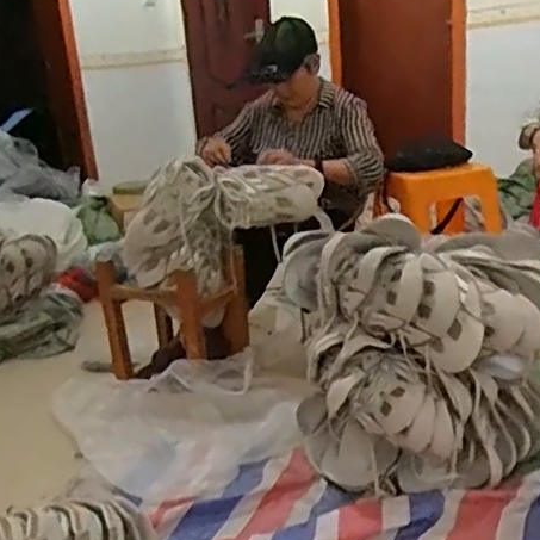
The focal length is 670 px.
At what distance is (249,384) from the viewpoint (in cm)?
156.3

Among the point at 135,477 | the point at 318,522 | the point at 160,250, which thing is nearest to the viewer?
the point at 318,522

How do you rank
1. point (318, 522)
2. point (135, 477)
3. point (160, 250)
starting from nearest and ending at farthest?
point (318, 522) < point (135, 477) < point (160, 250)

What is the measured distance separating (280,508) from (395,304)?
0.447m

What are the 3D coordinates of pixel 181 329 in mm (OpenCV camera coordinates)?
(-227, 154, 1722)

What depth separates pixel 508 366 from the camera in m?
1.194

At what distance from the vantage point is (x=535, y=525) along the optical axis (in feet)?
3.734

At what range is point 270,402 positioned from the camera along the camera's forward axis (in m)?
1.510

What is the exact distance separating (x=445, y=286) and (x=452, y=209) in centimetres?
110.8

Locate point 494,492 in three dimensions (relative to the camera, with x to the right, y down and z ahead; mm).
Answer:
(407, 406, 1215)

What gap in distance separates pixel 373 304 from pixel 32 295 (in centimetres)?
138.4

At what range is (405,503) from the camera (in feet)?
3.837

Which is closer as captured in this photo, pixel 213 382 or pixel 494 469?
pixel 494 469

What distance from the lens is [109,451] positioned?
1.430 m

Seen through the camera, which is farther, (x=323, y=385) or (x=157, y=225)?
(x=157, y=225)

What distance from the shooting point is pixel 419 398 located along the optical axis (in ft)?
3.779

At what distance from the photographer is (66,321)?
209.7 cm

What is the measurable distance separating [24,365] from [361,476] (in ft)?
3.732

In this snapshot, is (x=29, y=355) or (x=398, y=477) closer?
(x=398, y=477)

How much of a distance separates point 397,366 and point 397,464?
217mm

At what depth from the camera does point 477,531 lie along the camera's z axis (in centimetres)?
112.2

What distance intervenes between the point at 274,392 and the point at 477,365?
0.502 metres

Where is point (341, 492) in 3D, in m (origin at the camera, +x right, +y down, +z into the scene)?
(0.141, 0.439, 1.315)
